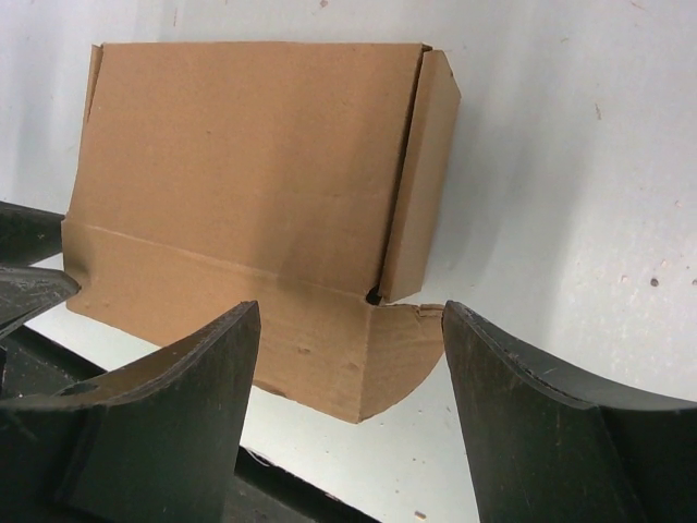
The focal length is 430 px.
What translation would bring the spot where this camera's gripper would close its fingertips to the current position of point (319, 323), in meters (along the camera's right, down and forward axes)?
(-0.012, 0.006, 0.014)

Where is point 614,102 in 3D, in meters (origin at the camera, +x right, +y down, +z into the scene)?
(0.104, -0.065, 0.168)

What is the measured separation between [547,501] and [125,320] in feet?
0.669

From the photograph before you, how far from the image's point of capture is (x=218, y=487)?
10.6 centimetres

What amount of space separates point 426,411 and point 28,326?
1.068ft

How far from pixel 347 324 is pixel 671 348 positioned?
124 millimetres

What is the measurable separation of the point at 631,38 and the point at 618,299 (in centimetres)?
10.3

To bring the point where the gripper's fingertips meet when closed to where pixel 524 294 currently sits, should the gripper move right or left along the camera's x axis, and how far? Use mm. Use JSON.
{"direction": "right", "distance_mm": 75}

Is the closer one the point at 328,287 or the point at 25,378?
the point at 328,287

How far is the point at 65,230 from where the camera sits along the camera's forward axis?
226mm

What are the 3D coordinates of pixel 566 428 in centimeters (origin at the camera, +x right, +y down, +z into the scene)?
(3.2, 2.5, 6.4)

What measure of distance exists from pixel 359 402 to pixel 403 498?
84 mm

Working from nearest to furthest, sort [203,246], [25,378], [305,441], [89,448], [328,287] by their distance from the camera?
[89,448], [328,287], [203,246], [305,441], [25,378]

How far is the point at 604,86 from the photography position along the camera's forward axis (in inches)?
6.68

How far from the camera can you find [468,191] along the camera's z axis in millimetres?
192

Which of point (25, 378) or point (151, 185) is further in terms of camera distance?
point (25, 378)

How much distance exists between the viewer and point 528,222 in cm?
18.2

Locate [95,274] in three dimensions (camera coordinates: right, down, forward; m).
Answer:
(-0.134, 0.005, 0.219)

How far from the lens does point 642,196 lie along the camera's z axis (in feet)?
0.541

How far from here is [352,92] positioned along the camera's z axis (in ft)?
0.521

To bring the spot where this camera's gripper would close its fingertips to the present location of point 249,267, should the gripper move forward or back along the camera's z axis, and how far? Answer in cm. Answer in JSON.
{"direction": "forward", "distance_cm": 2.8}

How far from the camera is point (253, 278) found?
17.7 cm

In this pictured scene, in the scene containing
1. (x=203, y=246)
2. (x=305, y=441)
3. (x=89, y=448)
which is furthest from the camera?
(x=305, y=441)

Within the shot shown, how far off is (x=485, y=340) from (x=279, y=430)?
0.171 metres

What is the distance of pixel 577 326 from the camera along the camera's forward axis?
0.175m

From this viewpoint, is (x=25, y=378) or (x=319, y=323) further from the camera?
(x=25, y=378)

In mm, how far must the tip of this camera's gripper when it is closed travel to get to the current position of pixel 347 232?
30
